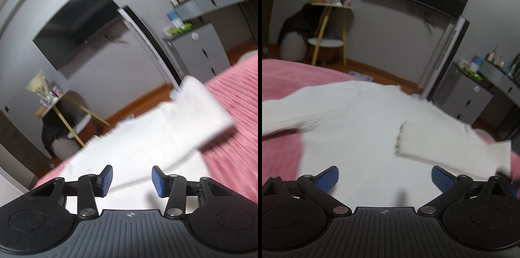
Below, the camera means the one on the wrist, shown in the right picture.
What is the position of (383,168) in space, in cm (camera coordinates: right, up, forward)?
(-1.1, -5.9, 21.6)

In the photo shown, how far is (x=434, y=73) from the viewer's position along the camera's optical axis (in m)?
1.308

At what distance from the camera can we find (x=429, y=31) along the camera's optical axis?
1261mm

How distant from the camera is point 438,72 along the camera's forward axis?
1263 millimetres

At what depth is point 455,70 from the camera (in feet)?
3.956

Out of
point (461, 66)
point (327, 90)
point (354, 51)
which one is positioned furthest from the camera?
point (354, 51)

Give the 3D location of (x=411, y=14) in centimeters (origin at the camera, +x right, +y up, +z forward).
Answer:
(22.8, 116.8, 116.5)

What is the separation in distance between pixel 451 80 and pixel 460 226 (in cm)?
140.7

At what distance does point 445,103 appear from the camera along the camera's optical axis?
4.156ft

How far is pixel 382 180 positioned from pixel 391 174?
0.018 meters

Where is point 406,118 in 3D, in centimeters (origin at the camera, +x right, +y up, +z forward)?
(3.3, 2.2, 31.9)

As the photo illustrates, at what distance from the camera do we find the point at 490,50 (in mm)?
1140

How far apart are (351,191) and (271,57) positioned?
2.043 m

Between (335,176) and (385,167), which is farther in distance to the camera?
(385,167)

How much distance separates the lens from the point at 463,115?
130.6 centimetres

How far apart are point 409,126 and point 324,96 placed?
0.600ft

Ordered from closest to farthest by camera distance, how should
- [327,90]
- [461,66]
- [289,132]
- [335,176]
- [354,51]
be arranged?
[335,176] < [289,132] < [327,90] < [461,66] < [354,51]

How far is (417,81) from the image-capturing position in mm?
1667

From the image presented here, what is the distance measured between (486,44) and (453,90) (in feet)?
2.348

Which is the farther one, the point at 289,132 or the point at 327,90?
the point at 327,90

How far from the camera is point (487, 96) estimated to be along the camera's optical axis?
112.8 centimetres

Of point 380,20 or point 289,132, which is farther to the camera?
point 380,20

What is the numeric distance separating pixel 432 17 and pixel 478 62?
2.131ft
